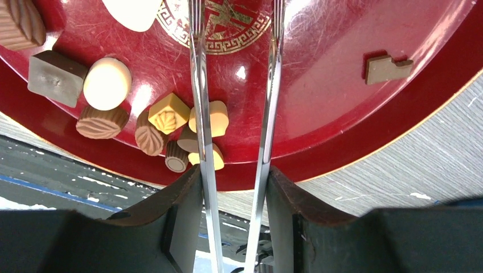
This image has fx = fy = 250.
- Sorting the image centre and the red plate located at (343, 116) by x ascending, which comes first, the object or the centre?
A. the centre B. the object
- A
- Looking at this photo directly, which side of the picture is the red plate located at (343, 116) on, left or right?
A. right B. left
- A
